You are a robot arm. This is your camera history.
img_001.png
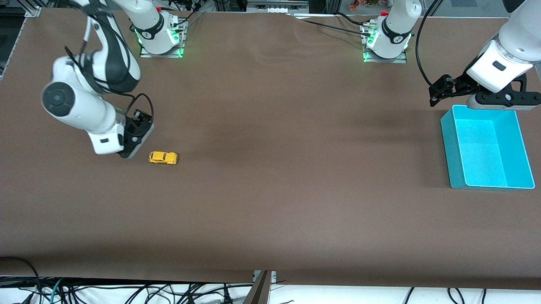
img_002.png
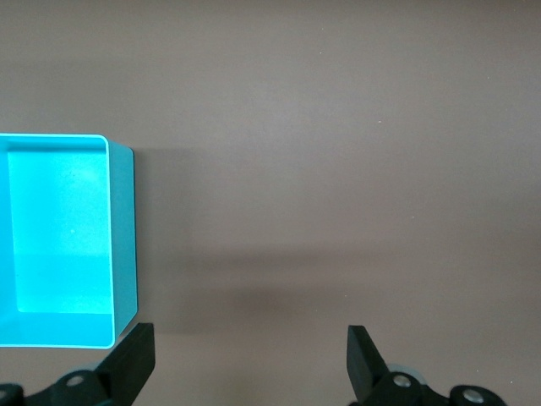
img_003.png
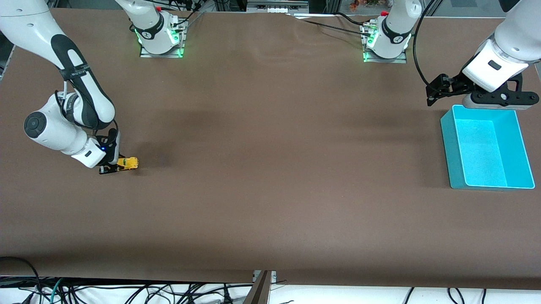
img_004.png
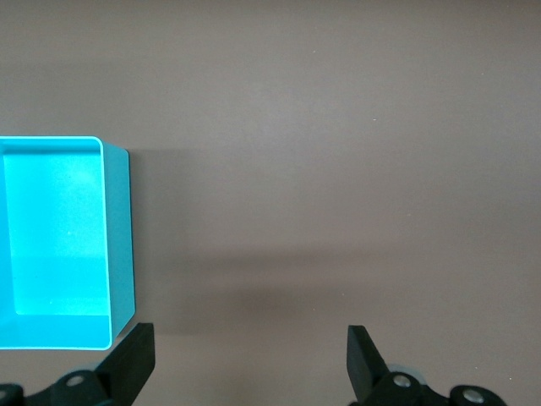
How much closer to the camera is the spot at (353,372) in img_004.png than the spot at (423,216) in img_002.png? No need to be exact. 17 inches
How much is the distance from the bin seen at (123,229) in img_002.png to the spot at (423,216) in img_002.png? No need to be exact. 20 inches
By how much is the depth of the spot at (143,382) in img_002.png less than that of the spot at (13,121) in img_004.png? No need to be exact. 17 inches
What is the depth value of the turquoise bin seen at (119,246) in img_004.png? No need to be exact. 21 inches
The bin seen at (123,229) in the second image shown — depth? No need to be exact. 21 inches
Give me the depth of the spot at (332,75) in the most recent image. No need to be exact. 22 inches
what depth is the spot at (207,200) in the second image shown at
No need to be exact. 23 inches
